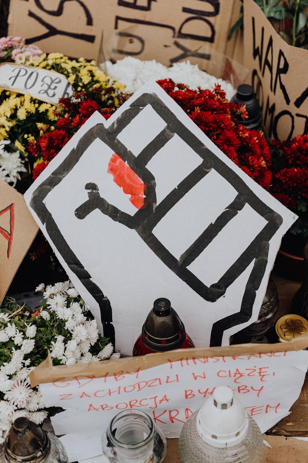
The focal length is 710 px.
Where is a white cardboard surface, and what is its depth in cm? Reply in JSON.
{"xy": [171, 233], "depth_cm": 130.2}
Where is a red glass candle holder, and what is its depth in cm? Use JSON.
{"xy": [162, 331], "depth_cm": 119.7}
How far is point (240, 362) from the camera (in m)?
1.174
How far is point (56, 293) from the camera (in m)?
1.315
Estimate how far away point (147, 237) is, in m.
1.304
